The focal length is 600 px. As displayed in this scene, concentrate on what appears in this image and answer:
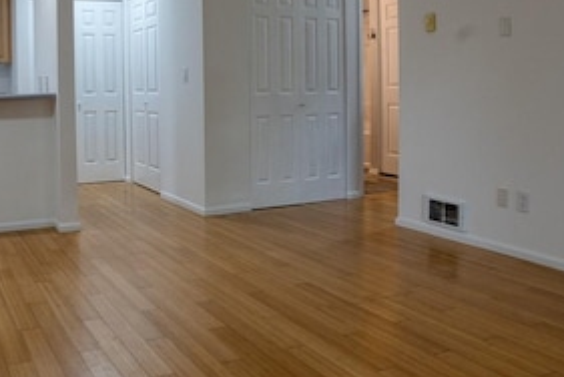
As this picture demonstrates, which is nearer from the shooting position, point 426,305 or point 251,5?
point 426,305

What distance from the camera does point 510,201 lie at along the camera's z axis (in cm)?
413

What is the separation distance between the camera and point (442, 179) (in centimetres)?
454

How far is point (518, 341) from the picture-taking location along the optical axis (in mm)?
2923

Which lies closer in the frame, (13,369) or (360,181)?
(13,369)

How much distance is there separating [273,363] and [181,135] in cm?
316

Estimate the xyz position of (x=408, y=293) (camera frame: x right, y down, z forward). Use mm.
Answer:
(618, 521, 3452)

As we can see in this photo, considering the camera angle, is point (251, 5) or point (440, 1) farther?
point (251, 5)

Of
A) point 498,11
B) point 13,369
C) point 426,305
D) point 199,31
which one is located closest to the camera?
point 13,369

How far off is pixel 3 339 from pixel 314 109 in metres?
3.66

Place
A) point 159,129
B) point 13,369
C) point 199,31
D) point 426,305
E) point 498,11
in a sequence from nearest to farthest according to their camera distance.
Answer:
point 13,369
point 426,305
point 498,11
point 199,31
point 159,129

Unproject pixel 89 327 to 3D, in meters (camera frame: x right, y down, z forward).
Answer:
(-0.90, 0.64, 2.80)

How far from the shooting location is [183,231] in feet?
15.2

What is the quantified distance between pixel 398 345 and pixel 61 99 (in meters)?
2.92

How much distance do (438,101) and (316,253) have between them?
4.56 ft

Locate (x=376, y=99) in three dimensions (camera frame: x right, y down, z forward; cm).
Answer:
(107, -109, 744)

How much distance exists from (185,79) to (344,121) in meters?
1.59

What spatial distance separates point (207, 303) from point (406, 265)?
1349 millimetres

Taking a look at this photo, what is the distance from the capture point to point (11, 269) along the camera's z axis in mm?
3575

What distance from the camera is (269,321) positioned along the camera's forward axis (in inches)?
118

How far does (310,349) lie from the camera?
2.72m

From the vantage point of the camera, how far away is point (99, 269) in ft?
11.9

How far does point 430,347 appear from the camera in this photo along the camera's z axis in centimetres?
281
